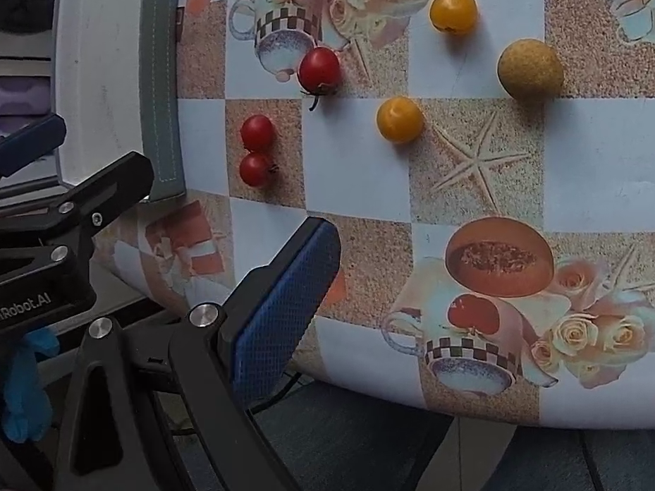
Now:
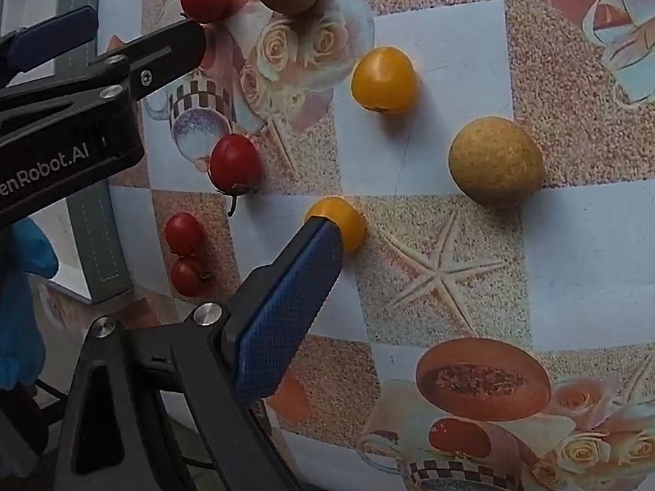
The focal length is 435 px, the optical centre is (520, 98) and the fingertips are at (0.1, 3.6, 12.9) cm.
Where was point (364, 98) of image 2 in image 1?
[438, 20]
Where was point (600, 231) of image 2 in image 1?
[601, 134]
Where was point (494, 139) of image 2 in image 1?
[532, 50]
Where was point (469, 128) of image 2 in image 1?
[514, 43]
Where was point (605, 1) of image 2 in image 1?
out of view
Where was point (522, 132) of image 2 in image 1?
[551, 50]
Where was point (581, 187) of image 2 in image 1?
[589, 99]
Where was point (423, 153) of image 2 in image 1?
[475, 67]
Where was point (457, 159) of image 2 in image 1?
[505, 63]
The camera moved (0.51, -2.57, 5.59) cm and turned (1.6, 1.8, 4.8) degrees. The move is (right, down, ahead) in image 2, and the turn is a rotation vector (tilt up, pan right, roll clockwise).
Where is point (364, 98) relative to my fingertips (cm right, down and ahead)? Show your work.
In image 1: (438, 20)
Lens distortion: small
Without the rotation = (438, 20) rotated by (-1.6, -1.8, -4.8) degrees = (418, 40)
Shift in y = 40 - 98 = -58 px
Pixels from centre = 40 - 98 = -58 px
Depth = (focal length · move down - pixels from centre · move ahead) / shift = (435 · (-2.57) - (-58) · 5.59) / (-58) = (-1117.95 - (-324.22)) / (-58) = -793.73 / (-58) = 13.7 cm
Right of the camera ≈ -5.2 cm
Down from the camera ≈ 0.0 cm
From the fingertips = (right, down, depth) - fingertips = (-5.2, 0.0, 13.7) - (0.1, 3.6, 12.9) = (-5.3, -3.6, 0.8) cm
Would the fingertips close on that exact spot? no
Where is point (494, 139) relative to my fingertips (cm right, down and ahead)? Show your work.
In image 1: (532, 50)
Lens distortion: small
Without the rotation = (532, 50) rotated by (-1.6, -1.8, -4.8) degrees = (515, 62)
Shift in y = 62 - 139 = -77 px
Pixels from centre = 62 - 98 = -36 px
Depth = (focal length · move down - pixels from centre · move ahead) / shift = (435 · (-2.57) - (-36) · 5.59) / (-77) = (-1117.95 - (-201.24)) / (-77) = -916.71 / (-77) = 11.9 cm
Right of the camera = (x - centre x) · depth / focal length = (494 - 520) · 11.9 / 435 = -0.7 cm
Down from the camera = (y - centre y) · depth / focal length = (139 - 98) · 11.9 / 435 = 1.1 cm
From the fingertips = (right, down, depth) - fingertips = (-0.7, 1.1, 11.9) - (0.1, 3.6, 12.9) = (-0.8, -2.5, -1.0) cm
Would the fingertips close on that exact spot? no
